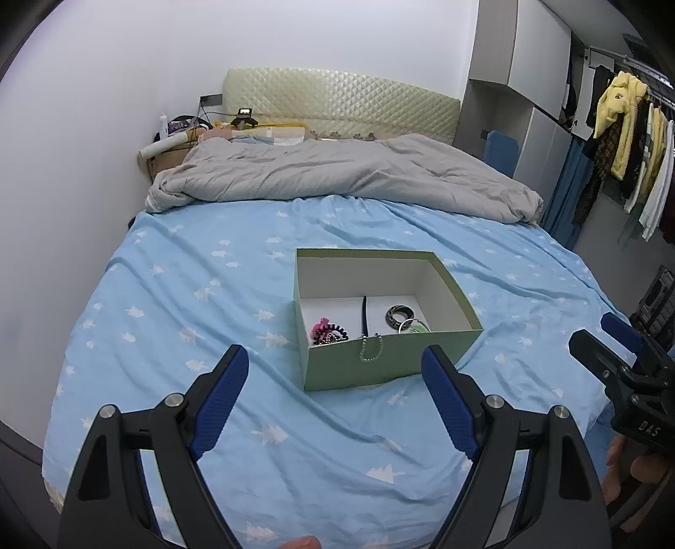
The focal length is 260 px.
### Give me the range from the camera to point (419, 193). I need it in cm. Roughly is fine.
80

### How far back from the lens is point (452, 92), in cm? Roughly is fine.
152

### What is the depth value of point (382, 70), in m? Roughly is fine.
1.39

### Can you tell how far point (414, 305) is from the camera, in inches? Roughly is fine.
19

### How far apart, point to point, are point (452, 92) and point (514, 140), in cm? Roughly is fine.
63

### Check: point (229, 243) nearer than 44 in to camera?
yep

